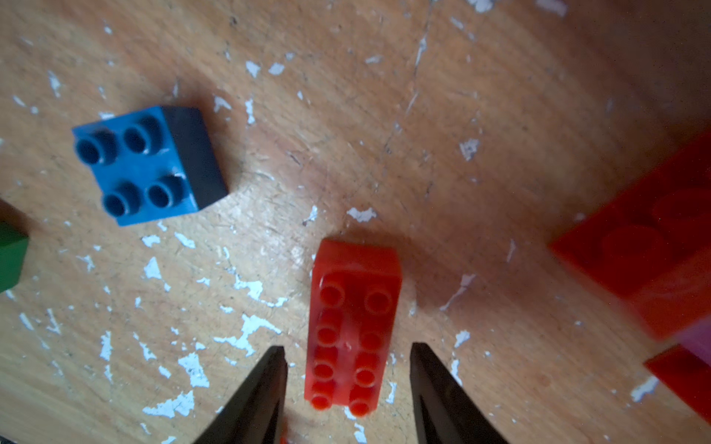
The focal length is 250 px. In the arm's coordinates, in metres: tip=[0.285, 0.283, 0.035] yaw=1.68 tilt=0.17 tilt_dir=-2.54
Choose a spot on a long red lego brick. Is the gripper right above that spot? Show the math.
Long red lego brick: pixel (354, 326)
Going straight down, the gripper lands at: (349, 358)
Gap right in the picture ≈ 0.002 m
Gap up in the picture ≈ 0.016 m
Picture right, in the arm's axes = (cos(yaw), sin(yaw)) = (cos(1.68), sin(1.68)) = (-0.109, 0.994)
Picture up, in the arm's axes = (-sin(yaw), cos(yaw)) = (-0.994, -0.109)
Move = gap right · picture right + gap up · picture up = 0.002 · (-0.109, 0.994) + 0.016 · (-0.994, -0.109) = (-0.016, 0.000) m
New position = tip + move = (0.285, 0.283) + (-0.016, 0.000) = (0.269, 0.283) m
Distance to move = √((-0.016)² + 0.000²) = 0.016 m
Lined up (within 0.02 m)? 0.016 < 0.02, so yes
